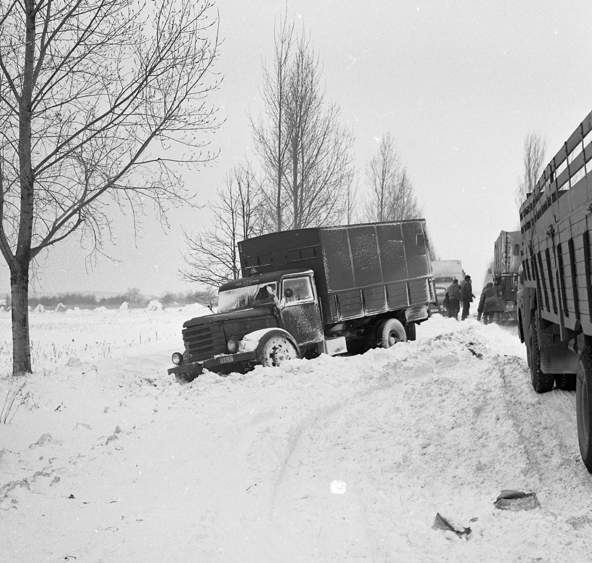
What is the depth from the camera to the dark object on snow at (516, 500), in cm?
432.0
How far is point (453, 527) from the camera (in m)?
4.070
